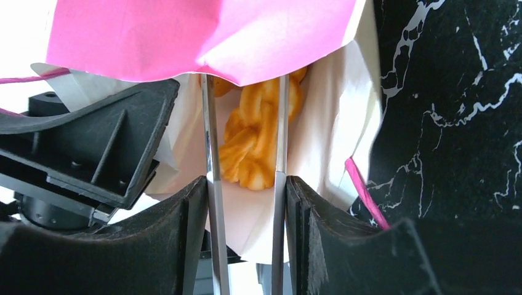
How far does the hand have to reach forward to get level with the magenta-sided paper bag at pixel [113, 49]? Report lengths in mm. 21 millimetres.
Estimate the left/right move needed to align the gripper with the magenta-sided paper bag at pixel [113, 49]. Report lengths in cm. Left by 5.2 centimetres.
